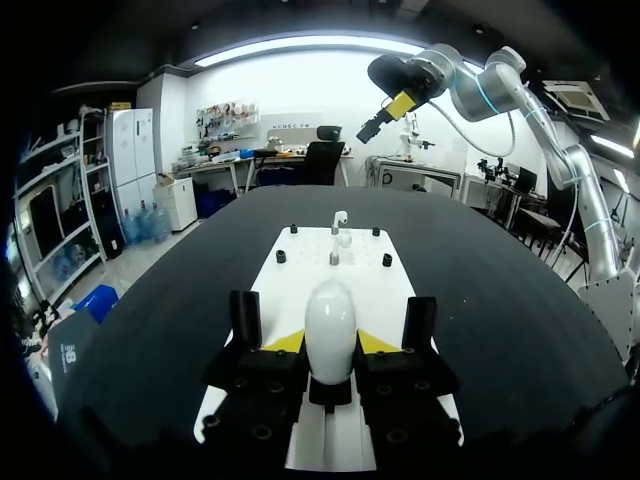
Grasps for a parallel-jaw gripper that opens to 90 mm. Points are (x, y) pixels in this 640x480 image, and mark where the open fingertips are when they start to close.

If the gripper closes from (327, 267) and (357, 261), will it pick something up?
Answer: No

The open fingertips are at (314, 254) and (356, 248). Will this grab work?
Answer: Yes

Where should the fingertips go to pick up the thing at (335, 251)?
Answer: [[319, 246], [353, 250]]

